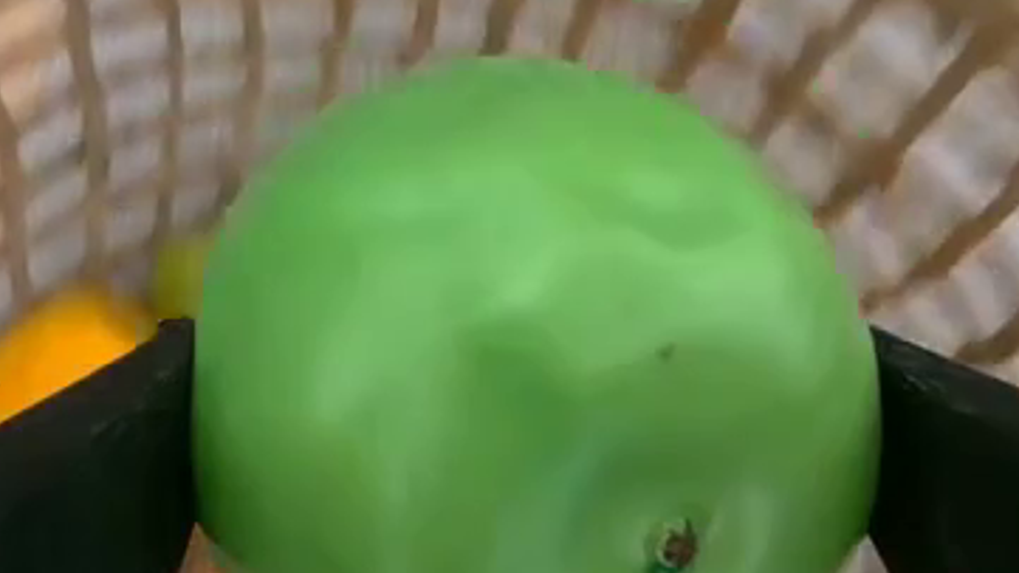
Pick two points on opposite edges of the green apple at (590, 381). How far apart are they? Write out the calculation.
Physical size ≈ 6.5 cm
Edge pixels: (199, 381), (876, 381)
Apparent size = 876 - 199 = 677 px
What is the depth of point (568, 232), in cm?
7.9
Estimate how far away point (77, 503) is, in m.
0.072
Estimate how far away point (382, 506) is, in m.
0.075
